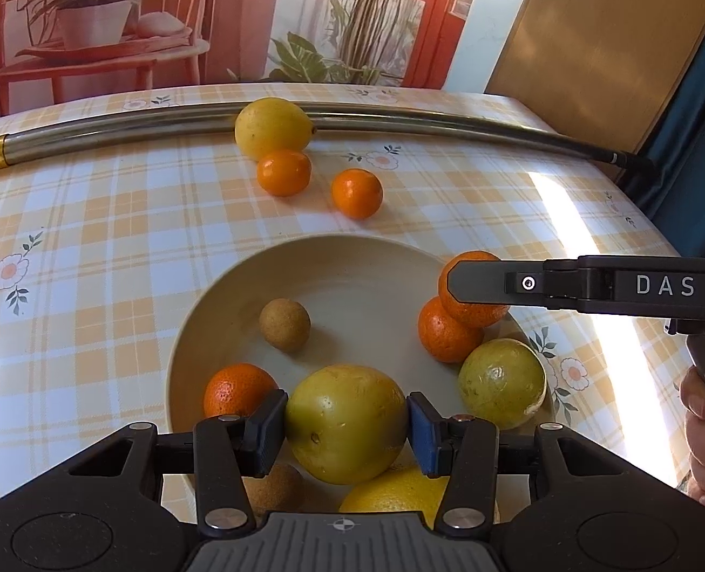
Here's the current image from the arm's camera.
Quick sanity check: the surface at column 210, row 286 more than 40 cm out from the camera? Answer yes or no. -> No.
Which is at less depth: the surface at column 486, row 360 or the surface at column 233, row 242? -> The surface at column 486, row 360.
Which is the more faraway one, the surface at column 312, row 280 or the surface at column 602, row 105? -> The surface at column 602, row 105.
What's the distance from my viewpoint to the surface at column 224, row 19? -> About 57.8 cm.
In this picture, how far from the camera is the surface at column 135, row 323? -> About 19.9 cm.
